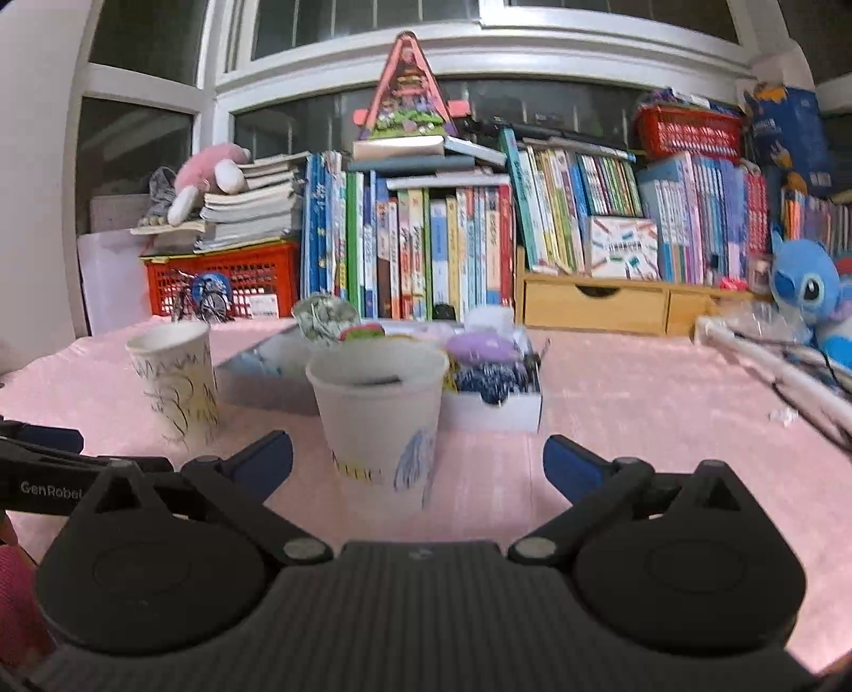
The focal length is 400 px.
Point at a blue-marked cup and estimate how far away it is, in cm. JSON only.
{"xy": [379, 420], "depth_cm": 18.2}
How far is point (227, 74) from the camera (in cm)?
76.6
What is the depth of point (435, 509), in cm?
22.0
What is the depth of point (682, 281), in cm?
55.3
